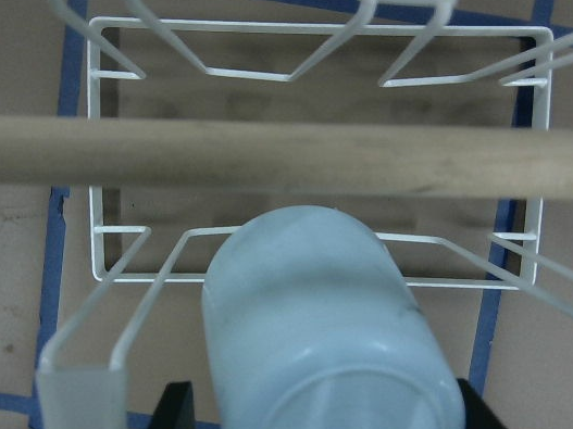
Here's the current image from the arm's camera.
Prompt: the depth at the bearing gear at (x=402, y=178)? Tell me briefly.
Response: No bearing gear in view, so I can't say.

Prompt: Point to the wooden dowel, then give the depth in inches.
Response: (x=275, y=159), 3.6 inches

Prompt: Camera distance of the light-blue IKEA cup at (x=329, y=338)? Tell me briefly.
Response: The light-blue IKEA cup at (x=329, y=338) lies at roughly 4.4 inches from the camera.

